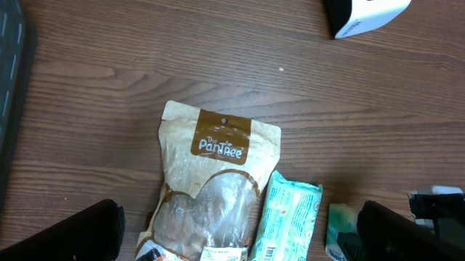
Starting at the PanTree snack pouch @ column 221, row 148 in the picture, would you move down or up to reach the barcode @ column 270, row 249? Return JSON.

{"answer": "down"}

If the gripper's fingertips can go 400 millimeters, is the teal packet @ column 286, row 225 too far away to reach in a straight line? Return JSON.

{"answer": false}

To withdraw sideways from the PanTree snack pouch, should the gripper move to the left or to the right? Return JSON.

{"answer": "right"}

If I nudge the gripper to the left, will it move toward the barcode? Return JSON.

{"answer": false}

